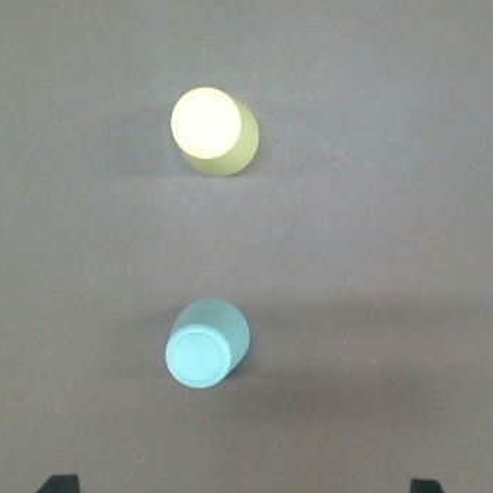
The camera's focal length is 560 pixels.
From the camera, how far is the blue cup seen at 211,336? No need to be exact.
about 473mm
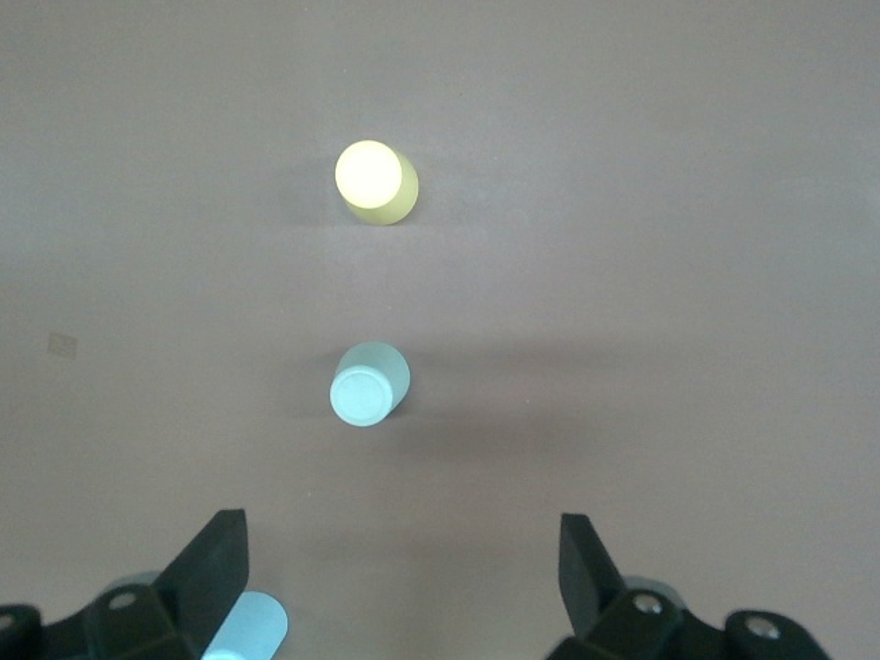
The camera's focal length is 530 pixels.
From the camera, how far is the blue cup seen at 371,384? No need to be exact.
about 474mm
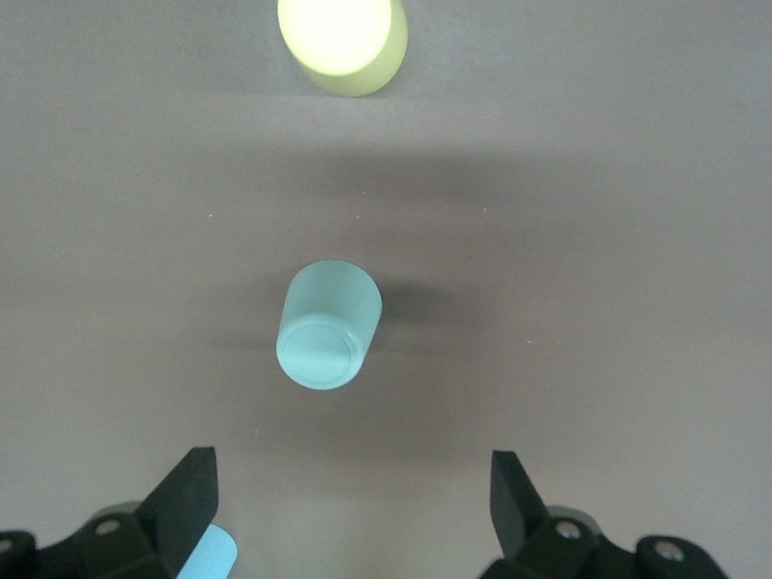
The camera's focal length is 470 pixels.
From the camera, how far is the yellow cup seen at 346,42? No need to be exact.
about 231mm
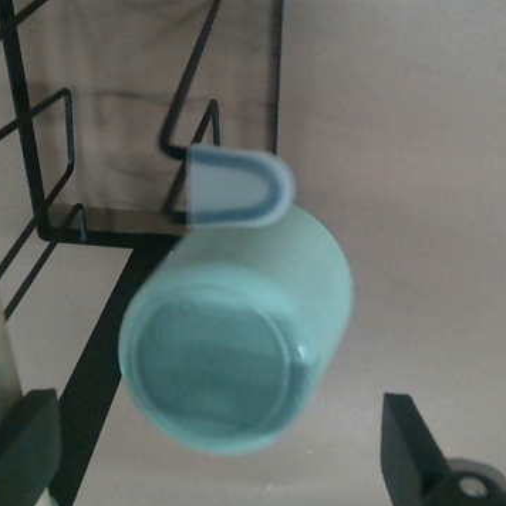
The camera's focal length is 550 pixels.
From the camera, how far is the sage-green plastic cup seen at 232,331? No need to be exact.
about 166mm
